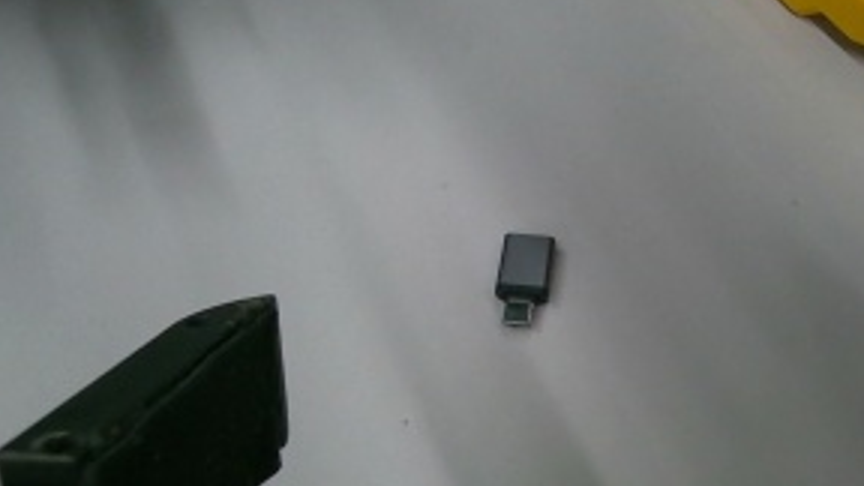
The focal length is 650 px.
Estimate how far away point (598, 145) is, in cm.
20.9
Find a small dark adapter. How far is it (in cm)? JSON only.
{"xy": [523, 277], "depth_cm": 17.9}
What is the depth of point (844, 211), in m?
0.191
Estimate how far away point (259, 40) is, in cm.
24.1
